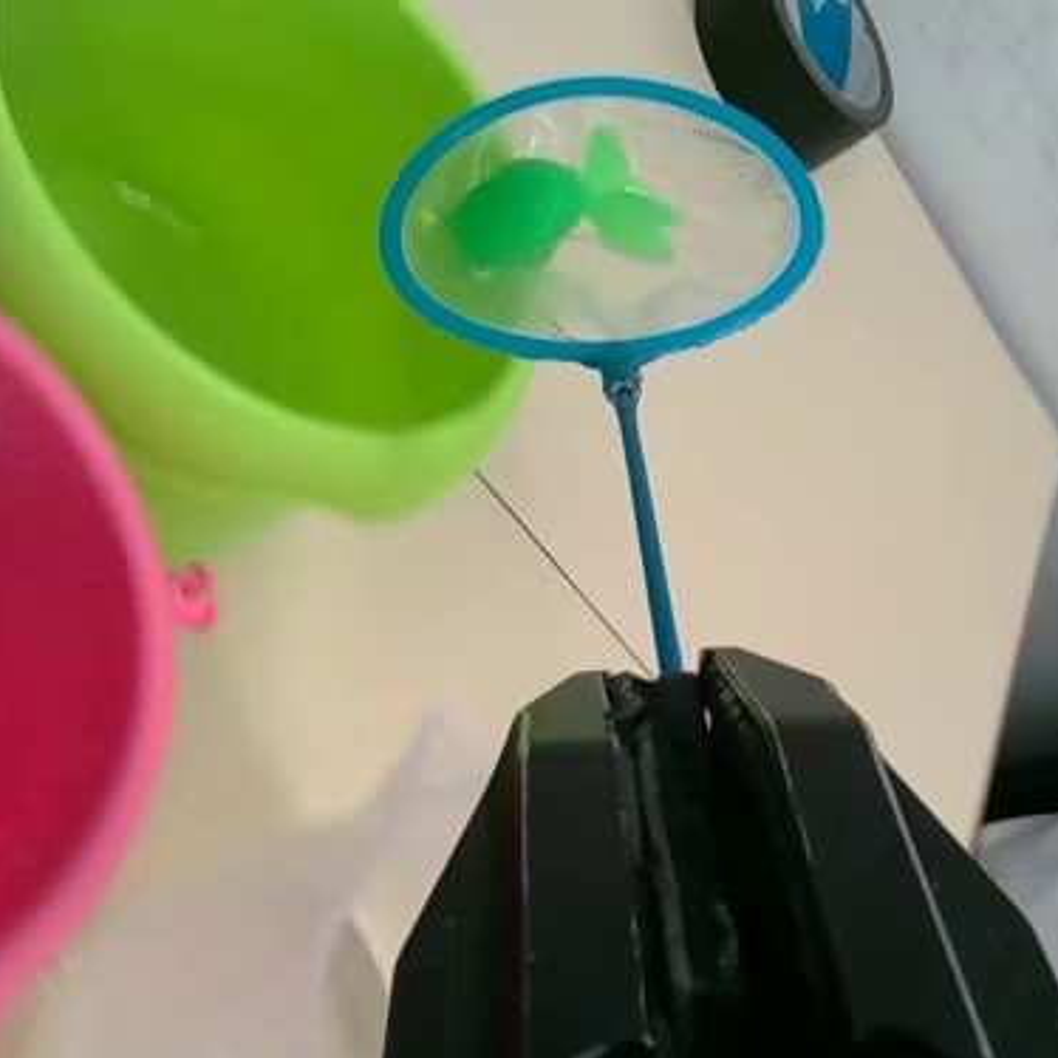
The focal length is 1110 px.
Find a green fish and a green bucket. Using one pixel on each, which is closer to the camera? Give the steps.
Green fish: pixel (533, 199), depth ≈ 18.9 cm
Green bucket: pixel (162, 213), depth ≈ 24.3 cm
Comparison: 18.9 < 24.3
Closer: green fish
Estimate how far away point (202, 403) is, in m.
0.165
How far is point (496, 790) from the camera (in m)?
0.074
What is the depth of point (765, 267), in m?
0.183
